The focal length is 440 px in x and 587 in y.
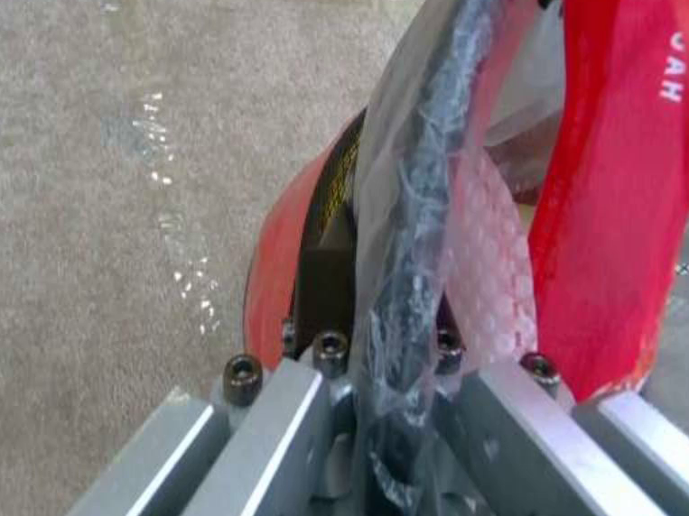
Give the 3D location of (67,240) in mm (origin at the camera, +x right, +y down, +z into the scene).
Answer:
(-278, -13, 425)

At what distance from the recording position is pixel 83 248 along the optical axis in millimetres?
429

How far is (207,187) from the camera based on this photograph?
1.713ft

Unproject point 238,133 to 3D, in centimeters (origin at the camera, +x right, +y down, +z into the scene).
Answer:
(-14.0, -12.5, 57.5)

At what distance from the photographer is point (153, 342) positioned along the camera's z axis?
428mm

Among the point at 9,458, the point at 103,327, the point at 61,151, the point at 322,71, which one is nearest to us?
the point at 9,458

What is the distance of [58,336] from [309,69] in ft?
1.50

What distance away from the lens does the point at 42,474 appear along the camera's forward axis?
1.150 feet

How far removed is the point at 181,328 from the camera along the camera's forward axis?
1.464 ft

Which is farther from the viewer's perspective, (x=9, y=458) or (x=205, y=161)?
(x=205, y=161)

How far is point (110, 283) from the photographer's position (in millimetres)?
430

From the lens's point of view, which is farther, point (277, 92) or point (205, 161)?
point (277, 92)

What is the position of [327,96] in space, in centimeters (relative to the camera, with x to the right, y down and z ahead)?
(-2.6, -19.0, 68.2)

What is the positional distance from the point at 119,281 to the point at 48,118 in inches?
6.62

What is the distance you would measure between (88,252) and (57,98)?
0.15 meters

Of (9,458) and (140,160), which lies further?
(140,160)

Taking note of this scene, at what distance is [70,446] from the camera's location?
36.6 cm

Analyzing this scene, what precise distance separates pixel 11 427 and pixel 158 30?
16.11 inches

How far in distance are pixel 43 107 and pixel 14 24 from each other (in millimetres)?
98

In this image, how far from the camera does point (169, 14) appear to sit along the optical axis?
0.60 m

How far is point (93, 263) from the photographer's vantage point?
429 millimetres

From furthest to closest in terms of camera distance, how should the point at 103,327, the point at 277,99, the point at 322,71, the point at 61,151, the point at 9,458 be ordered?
the point at 322,71 → the point at 277,99 → the point at 61,151 → the point at 103,327 → the point at 9,458
